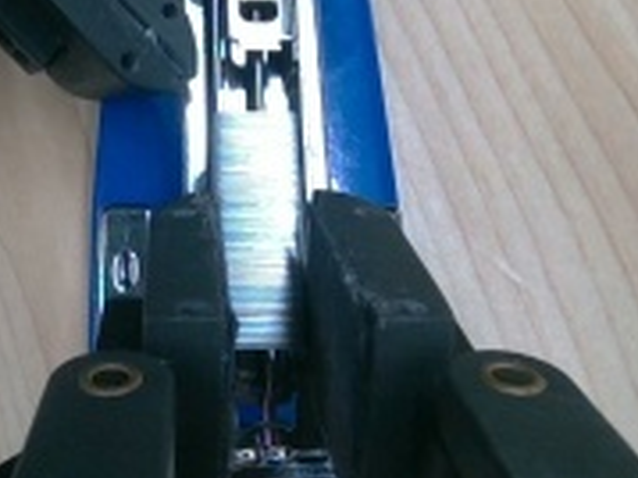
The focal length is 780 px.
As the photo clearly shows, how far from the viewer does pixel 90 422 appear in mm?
61

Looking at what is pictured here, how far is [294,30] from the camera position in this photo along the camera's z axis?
126 mm

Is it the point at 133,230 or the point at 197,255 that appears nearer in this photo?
the point at 197,255

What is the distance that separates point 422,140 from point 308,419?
0.252 ft

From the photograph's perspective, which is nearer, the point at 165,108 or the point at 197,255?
the point at 197,255

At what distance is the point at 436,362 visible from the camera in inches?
2.91

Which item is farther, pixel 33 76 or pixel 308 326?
pixel 33 76

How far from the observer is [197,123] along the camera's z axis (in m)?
0.128

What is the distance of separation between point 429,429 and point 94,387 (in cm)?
3.2

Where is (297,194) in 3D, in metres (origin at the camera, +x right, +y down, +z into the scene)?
(-0.003, -0.006, 0.099)

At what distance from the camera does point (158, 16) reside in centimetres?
12.2

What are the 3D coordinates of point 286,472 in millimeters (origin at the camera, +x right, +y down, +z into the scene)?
(-5, 32, 109)

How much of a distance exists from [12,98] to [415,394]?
110 mm

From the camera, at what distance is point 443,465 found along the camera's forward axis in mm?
73

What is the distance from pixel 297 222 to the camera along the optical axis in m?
0.098

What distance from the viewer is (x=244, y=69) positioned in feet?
0.411

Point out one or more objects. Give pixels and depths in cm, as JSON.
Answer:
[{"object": "staple strip", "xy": [258, 222], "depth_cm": 9.7}]

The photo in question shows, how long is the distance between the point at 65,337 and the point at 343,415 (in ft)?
0.254
